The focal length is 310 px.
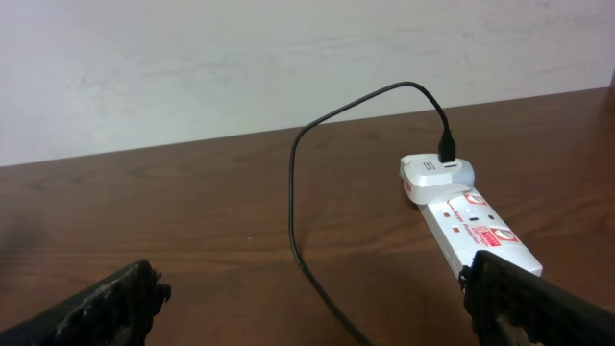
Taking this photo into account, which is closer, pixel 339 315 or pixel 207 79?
pixel 339 315

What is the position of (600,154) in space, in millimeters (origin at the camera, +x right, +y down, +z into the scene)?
(381, -22, 398)

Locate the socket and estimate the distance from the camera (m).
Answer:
[480, 226], 0.289 m

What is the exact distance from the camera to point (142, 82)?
57.2cm

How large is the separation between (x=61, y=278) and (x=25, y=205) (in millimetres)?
254

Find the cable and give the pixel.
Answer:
(291, 194)

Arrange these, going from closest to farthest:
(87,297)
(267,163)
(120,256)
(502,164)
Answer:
(87,297)
(120,256)
(502,164)
(267,163)

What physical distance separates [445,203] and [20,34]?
716mm

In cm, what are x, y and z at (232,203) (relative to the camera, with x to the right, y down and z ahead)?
(-9.9, 4.3, 42.6)

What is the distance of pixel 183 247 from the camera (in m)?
0.364

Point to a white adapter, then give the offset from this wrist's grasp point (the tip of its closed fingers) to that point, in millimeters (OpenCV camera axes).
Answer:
[437,173], offset (138, -33, 226)

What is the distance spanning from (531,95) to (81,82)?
2.777 feet

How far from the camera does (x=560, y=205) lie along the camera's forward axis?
0.333 metres

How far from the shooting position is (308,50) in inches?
21.58

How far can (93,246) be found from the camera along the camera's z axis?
392mm

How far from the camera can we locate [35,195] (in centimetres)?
53.7

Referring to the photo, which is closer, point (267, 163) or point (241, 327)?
point (241, 327)

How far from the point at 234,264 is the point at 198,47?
398mm

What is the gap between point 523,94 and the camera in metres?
0.589

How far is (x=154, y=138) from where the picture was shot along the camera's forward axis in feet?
2.064
